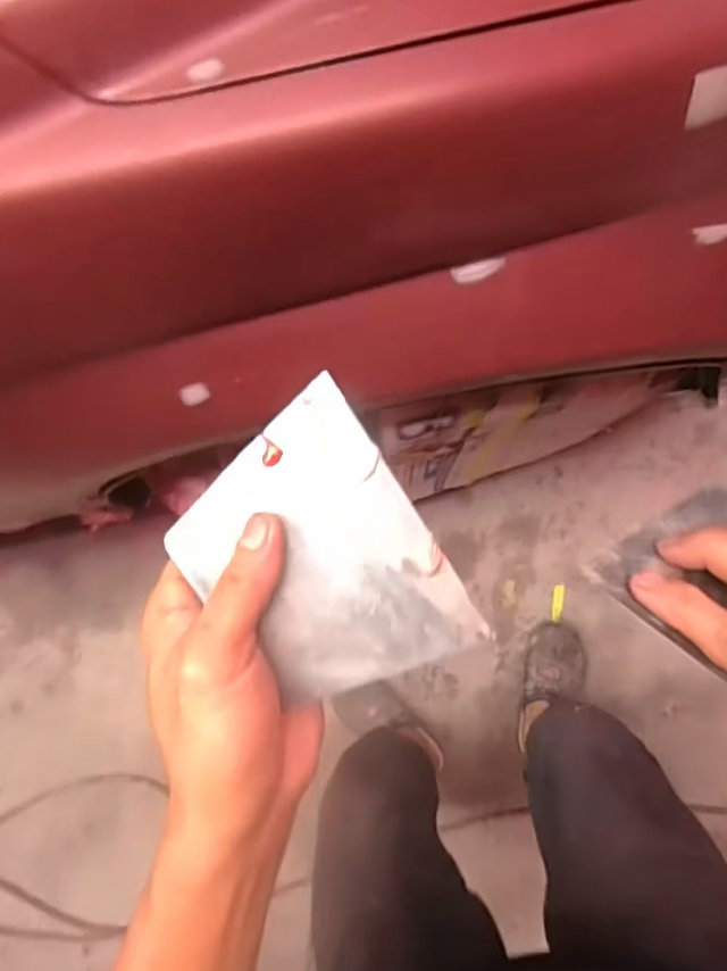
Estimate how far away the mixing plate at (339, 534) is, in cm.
27.7
